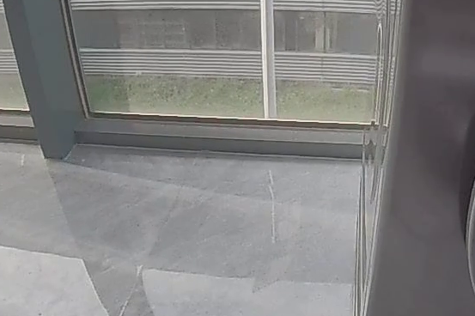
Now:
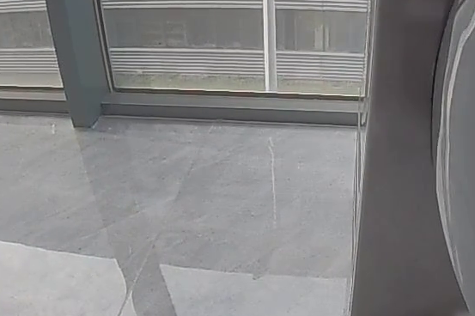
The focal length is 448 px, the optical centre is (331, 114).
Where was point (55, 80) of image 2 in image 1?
[23, 102]
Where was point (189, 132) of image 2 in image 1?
[172, 165]
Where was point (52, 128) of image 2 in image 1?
[21, 158]
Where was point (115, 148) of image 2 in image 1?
[90, 181]
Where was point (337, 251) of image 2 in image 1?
out of view
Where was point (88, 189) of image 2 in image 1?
[56, 235]
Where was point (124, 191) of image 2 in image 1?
[96, 239]
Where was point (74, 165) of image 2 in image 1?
[46, 202]
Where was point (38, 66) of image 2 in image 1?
[9, 87]
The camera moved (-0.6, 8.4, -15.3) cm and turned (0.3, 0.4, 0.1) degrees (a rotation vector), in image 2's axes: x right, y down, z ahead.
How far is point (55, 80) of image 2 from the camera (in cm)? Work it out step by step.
Match in image 1: (23, 102)
Lens distortion: too large to triangulate
Estimated depth ≈ 130.8 cm
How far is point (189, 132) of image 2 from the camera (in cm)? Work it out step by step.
Match in image 1: (172, 165)
Lens distortion: too large to triangulate
Estimated depth ≈ 125.3 cm
